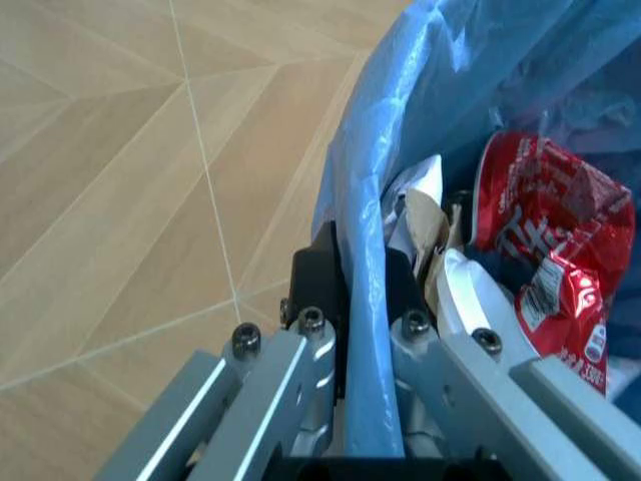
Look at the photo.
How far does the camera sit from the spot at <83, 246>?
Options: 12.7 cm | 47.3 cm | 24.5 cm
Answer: 47.3 cm
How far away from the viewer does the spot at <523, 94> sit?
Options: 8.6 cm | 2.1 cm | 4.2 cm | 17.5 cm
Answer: 17.5 cm
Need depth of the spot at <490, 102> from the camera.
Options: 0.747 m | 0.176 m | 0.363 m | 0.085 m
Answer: 0.176 m
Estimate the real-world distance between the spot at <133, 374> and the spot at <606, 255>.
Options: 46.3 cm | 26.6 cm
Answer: 46.3 cm
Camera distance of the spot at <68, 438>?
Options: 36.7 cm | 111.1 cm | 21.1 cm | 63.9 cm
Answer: 36.7 cm
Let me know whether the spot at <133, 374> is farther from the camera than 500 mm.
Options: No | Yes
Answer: No
